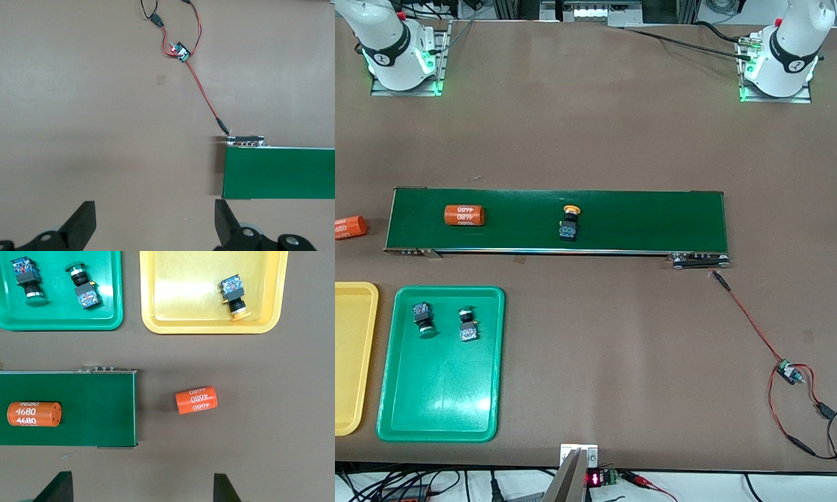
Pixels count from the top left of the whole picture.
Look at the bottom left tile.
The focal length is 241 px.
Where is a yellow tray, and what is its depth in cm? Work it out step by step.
Location: (197, 326)
Opposite edges: (140, 287), (283, 287)
Size in the image = 283 - 140 = 143 px
True size ~ 26.7 cm
Distance from the camera = focal length * true size / size in the image = 241 * 26.7 / 143 = 45.0 cm
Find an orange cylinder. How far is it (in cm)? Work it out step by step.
Location: (33, 413)
Opposite edges: (34, 402), (34, 426)
Size in the image = 426 - 402 = 24 px
True size ~ 4.4 cm
Distance from the camera = focal length * true size / size in the image = 241 * 4.4 / 24 = 44.2 cm
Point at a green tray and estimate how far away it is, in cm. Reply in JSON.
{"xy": [55, 323], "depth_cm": 47.0}
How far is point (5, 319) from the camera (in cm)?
47.3
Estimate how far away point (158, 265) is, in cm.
45.7
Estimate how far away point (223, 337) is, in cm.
49.5
